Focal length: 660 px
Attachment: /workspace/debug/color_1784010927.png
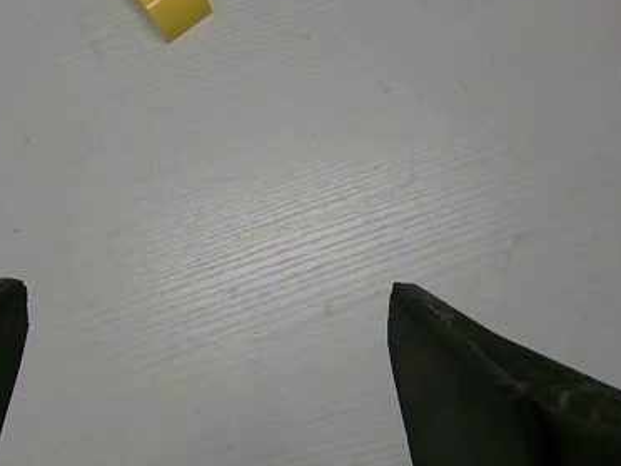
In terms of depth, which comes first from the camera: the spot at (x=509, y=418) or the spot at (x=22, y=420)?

The spot at (x=509, y=418).

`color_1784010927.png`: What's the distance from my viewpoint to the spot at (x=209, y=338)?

32.7 cm.

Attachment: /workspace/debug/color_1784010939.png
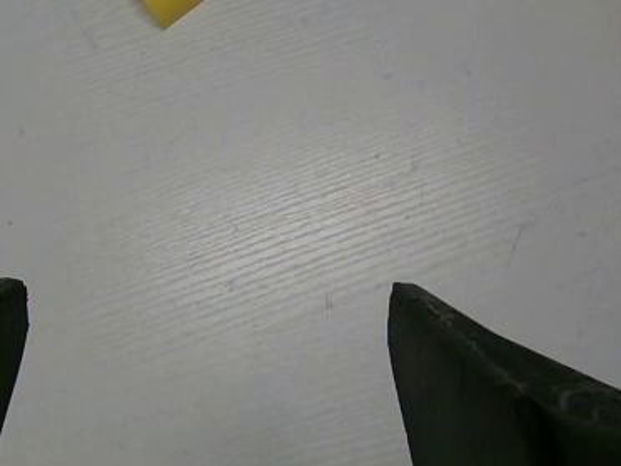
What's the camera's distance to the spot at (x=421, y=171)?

33.6 cm.

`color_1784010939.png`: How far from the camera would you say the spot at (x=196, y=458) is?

30.8 cm.

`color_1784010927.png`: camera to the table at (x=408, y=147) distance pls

34.9 cm.

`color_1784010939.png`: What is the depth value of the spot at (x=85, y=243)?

33.0 cm.

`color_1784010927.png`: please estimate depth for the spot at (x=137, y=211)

34.2 cm.

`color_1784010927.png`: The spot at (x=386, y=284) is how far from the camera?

33.4 cm.

